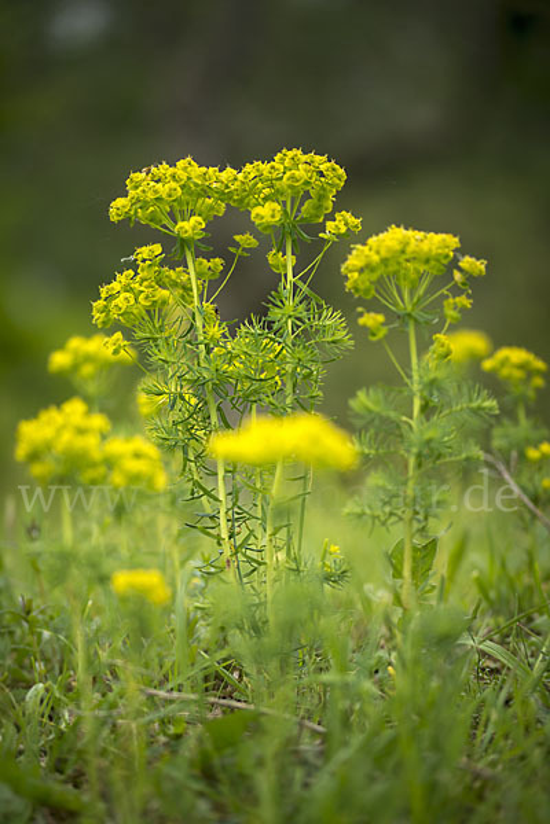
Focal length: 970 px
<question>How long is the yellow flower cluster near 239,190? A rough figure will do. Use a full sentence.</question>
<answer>Based on the photo, the length of the yellow flower cluster near 239,190 is estimated at 12cm.</answer>
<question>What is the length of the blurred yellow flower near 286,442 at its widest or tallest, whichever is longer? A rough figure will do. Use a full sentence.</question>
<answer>The longest visible dimension of the blurred yellow flower near 286,442 is 6cm.</answer>
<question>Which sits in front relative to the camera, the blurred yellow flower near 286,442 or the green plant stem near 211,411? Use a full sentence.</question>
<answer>Measured from the camera, the closer of the blurred yellow flower near 286,442 and the green plant stem near 211,411 is the blurred yellow flower.</answer>
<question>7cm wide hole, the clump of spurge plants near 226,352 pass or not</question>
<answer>no</answer>
